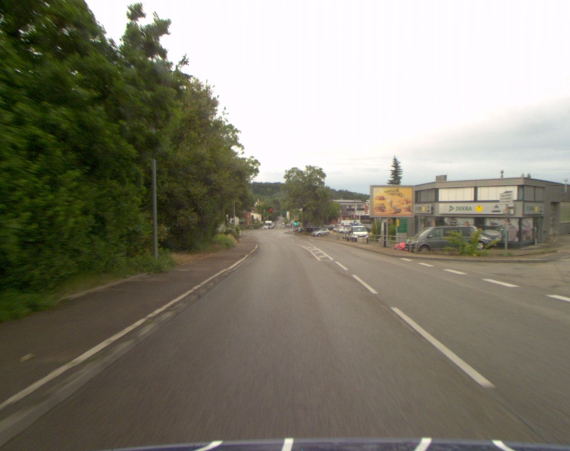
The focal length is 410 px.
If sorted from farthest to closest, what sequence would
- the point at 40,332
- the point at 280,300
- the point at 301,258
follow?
the point at 301,258, the point at 280,300, the point at 40,332

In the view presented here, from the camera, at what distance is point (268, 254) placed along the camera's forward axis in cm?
2803

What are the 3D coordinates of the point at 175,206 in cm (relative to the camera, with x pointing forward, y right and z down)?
(2185, -582, -96)

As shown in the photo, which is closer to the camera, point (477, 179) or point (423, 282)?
point (423, 282)

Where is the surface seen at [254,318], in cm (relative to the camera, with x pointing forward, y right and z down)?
(776, -57, 179)

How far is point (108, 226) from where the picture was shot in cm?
1092

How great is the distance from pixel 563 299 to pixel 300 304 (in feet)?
18.1

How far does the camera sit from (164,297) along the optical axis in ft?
32.0

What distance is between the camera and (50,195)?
7.94 meters

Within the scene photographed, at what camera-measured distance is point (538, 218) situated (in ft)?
127

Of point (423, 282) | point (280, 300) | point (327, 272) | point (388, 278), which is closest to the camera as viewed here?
point (280, 300)

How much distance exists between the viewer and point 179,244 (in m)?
23.4

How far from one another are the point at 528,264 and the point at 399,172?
4150cm

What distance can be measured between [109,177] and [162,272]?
488 cm

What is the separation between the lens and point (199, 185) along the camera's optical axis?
21831 millimetres

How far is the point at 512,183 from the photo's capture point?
1419 inches

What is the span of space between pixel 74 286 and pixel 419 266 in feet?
39.4

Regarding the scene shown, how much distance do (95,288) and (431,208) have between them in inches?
1500

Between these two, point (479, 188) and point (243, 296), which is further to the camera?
point (479, 188)

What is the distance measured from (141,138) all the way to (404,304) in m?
7.58

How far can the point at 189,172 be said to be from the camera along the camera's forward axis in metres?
21.5

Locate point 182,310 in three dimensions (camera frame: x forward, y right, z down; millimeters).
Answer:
(8220, -2052, 1735)

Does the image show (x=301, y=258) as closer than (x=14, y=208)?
No
